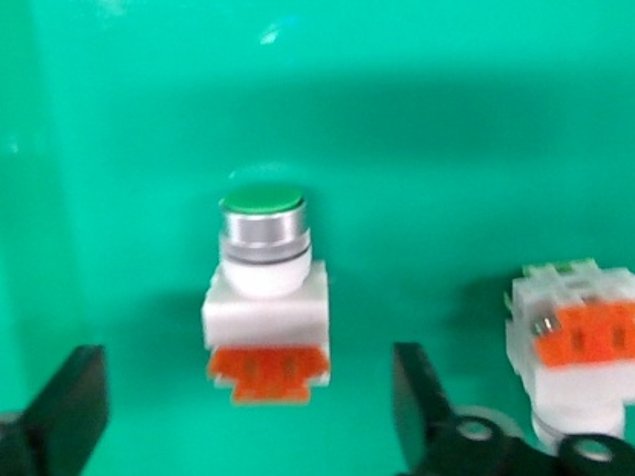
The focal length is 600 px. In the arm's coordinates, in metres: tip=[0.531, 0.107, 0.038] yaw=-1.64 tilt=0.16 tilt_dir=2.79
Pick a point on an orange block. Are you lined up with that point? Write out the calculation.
Orange block: pixel (268, 374)
Going straight down, the gripper lands at: (253, 373)
Offset right in the picture ≈ 0.004 m
Offset up in the picture ≈ 0.000 m
Picture right, in the arm's axes = (cos(yaw), sin(yaw)) = (cos(-1.64), sin(-1.64)) = (-0.069, -0.998)
Picture up, in the arm's axes = (-sin(yaw), cos(yaw)) = (0.998, -0.069)
Move = offset right · picture right + offset up · picture up = 0.004 · (-0.069, -0.998) + 0.000 · (0.998, -0.069) = (0.000, -0.004) m
New position = tip + move = (0.531, 0.107) + (0.000, -0.004) = (0.531, 0.103) m
Distance to move = √(0.000² + (-0.004)²) = 0.004 m
Lined up (within 0.02 m)? 0.004 < 0.02, so yes
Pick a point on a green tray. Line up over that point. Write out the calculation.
Green tray: pixel (468, 16)
Going straight down, the gripper lands at: (253, 373)
Offset right in the picture ≈ 0.064 m
Offset up in the picture ≈ 0.101 m
Picture right, in the arm's axes = (cos(yaw), sin(yaw)) = (cos(-1.64), sin(-1.64)) = (-0.069, -0.998)
Picture up, in the arm's axes = (-sin(yaw), cos(yaw)) = (0.998, -0.069)
Move = offset right · picture right + offset up · picture up = 0.064 · (-0.069, -0.998) + 0.101 · (0.998, -0.069) = (0.096, -0.071) m
New position = tip + move = (0.531, 0.107) + (0.096, -0.071) = (0.627, 0.036) m
Distance to move = √(0.096² + (-0.071)²) = 0.119 m
Lined up already (within 0.02 m)? 0.119 ≥ 0.02, so no
